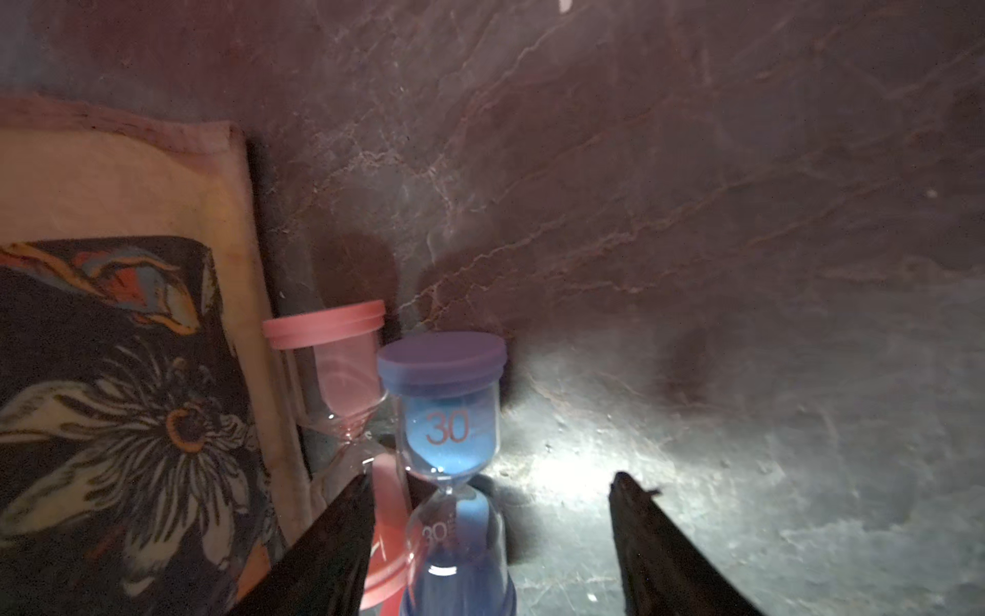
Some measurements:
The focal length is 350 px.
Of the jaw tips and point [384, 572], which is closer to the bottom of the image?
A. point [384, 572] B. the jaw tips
A.
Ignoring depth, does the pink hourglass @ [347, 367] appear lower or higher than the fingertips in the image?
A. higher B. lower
A.
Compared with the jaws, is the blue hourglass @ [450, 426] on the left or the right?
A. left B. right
A.
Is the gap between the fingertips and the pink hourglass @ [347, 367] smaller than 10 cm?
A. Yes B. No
A.
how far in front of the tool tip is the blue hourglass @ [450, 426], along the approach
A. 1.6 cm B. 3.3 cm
A.
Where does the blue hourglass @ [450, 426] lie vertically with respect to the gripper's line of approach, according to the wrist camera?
up 0.9 cm
